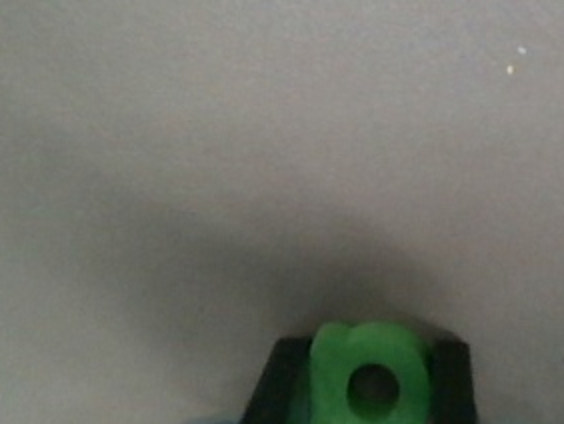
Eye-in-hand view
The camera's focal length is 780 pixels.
- the spot at <355, 165> camera range: 155 millimetres
- lens-to-spot at <507, 413> distance: 160 millimetres
- depth reading for the spot at <37, 317>: 176 millimetres
